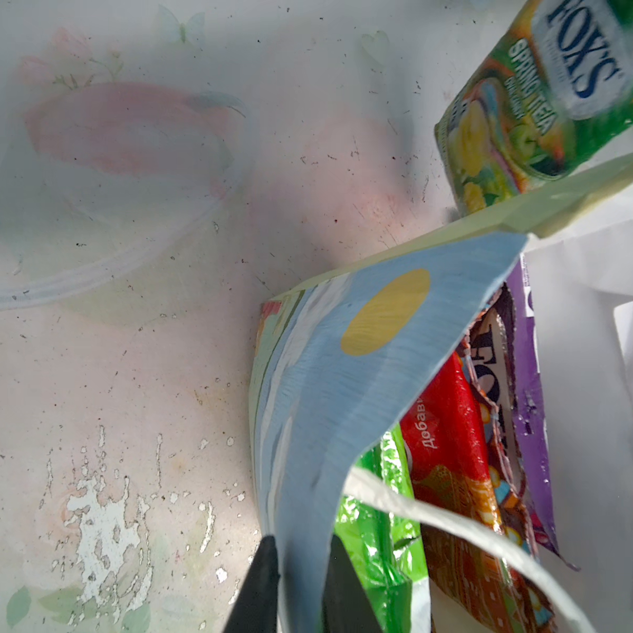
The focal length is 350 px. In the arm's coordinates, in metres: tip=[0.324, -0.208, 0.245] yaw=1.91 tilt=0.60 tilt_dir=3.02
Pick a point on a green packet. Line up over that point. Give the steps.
Green packet: at (372, 546)
Going straight down, the gripper lands at: (298, 540)
Gap right in the picture ≈ 0.036 m
Gap up in the picture ≈ -0.018 m
Picture right, in the arm's axes = (cos(yaw), sin(yaw)) = (cos(1.91), sin(1.91)) = (-0.333, 0.943)
Picture up, in the arm's axes = (-sin(yaw), cos(yaw)) = (-0.943, -0.333)
Move = gap right * picture right + gap up * picture up = 0.036 * (-0.333, 0.943) + (-0.018) * (-0.943, -0.333) = (0.005, 0.040) m
Target = tip + move = (0.324, -0.208) + (0.005, 0.040) = (0.329, -0.168) m
Distance to move = sqrt(0.005^2 + 0.040^2) = 0.040 m
Lined up already (within 0.02 m)? 0.040 >= 0.02, so no
